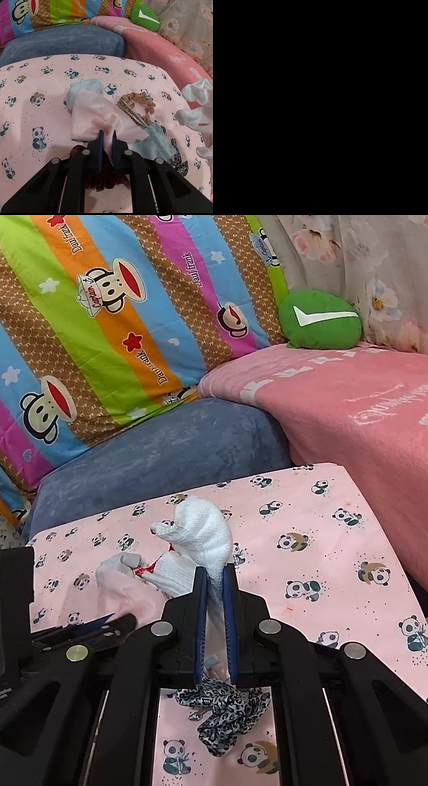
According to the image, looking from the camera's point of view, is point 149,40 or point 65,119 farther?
point 149,40

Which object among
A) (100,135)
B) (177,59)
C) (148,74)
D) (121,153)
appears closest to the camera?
(121,153)

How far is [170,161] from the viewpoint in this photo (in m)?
0.133

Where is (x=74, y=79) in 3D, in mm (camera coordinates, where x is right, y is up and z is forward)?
(-65, 55, 195)

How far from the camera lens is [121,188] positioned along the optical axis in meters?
0.103

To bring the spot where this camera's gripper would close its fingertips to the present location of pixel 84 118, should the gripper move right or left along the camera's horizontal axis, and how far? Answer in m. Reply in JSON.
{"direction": "left", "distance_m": 0.032}

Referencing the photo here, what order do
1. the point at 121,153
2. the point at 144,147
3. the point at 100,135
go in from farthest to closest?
1. the point at 144,147
2. the point at 100,135
3. the point at 121,153

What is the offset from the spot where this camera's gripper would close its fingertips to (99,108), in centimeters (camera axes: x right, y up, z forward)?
(-1.2, 3.4, 0.1)

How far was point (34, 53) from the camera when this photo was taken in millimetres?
264

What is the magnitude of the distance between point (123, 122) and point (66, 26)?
754 millimetres

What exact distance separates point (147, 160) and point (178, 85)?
41.9 cm

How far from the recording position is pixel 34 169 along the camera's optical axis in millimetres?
91

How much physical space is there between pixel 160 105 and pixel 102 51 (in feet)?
1.371

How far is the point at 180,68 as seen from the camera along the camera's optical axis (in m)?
0.320

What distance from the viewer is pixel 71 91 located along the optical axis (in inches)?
4.98

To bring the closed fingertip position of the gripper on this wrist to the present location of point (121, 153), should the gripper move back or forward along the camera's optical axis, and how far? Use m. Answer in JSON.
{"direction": "back", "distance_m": 0.052}

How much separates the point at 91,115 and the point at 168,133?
152 millimetres

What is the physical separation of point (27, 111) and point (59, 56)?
0.604 ft

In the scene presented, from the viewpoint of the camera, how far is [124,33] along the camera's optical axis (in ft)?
1.558

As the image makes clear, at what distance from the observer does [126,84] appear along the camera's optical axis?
21.6 cm

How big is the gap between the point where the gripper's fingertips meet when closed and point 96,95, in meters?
0.052

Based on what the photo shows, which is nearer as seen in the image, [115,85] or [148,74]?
[115,85]

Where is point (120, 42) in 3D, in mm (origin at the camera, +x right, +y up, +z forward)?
(79, 374, 497)

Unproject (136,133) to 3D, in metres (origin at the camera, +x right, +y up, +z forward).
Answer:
(0.040, -0.036, 0.126)

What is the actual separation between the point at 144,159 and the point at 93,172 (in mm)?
42

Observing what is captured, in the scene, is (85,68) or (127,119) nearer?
(127,119)

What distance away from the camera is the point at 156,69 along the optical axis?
1.023 feet
